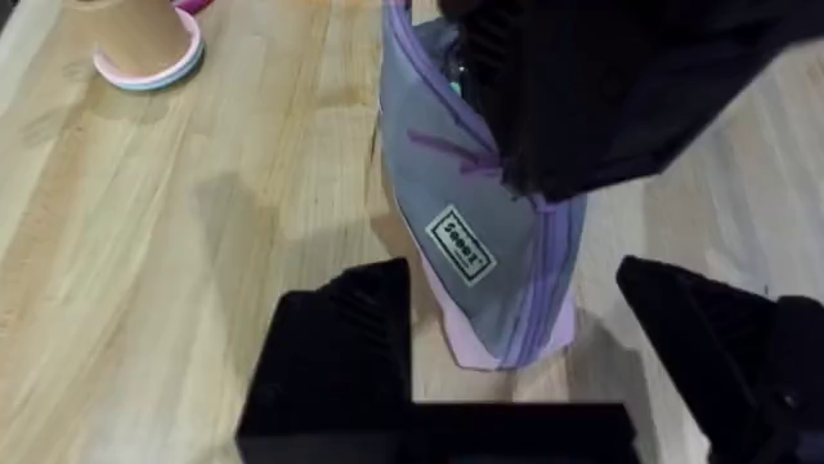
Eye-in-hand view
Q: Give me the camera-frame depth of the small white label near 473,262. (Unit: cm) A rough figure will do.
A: 23
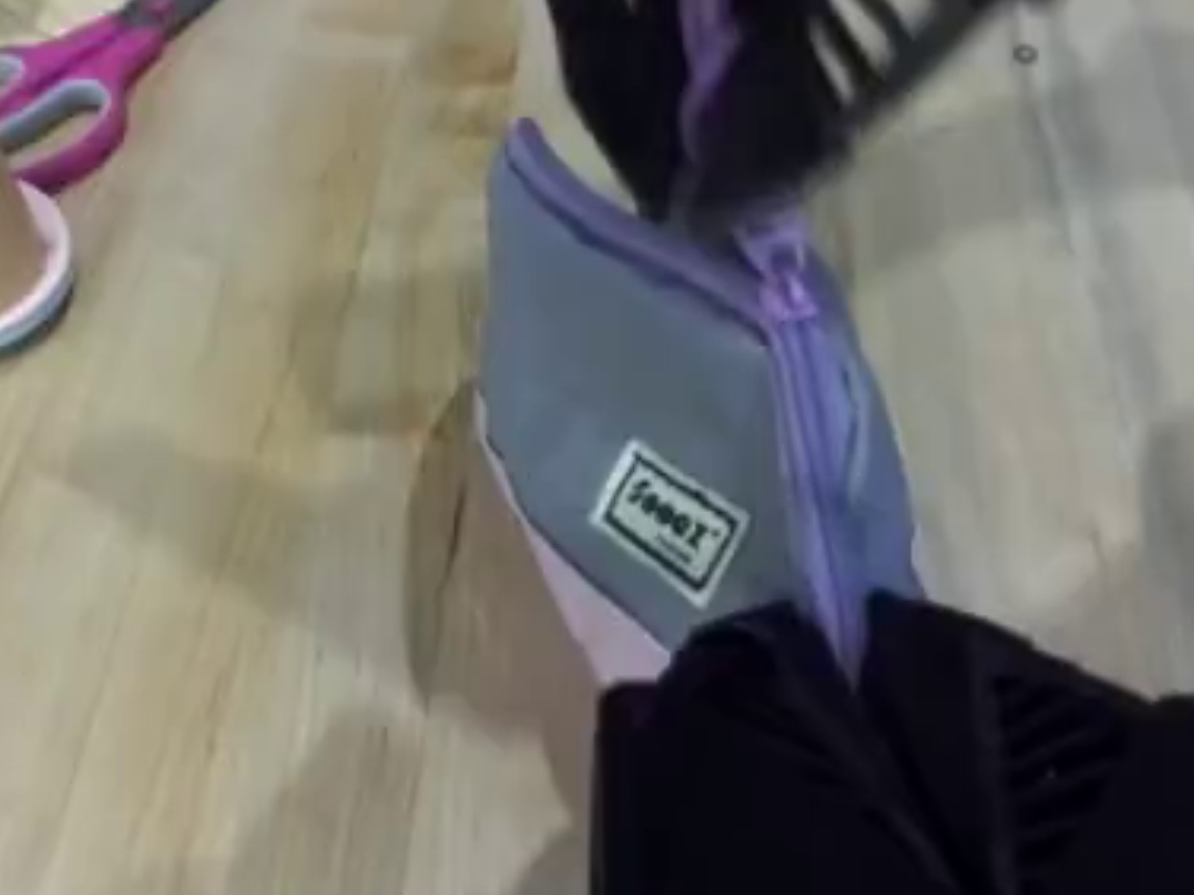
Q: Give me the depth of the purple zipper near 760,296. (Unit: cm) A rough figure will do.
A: 19
